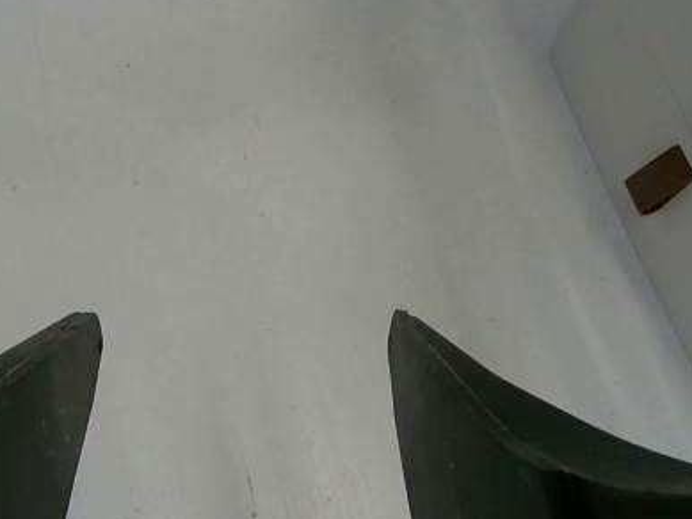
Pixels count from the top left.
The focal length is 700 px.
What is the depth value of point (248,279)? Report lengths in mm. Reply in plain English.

359 millimeters or so.

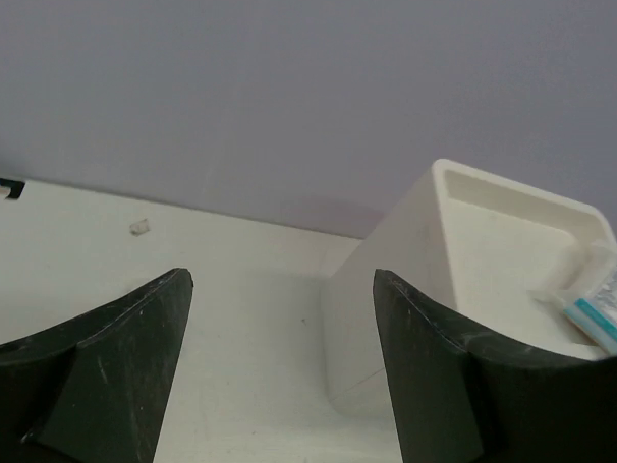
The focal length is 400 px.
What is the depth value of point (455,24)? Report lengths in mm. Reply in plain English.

439 millimeters or so.

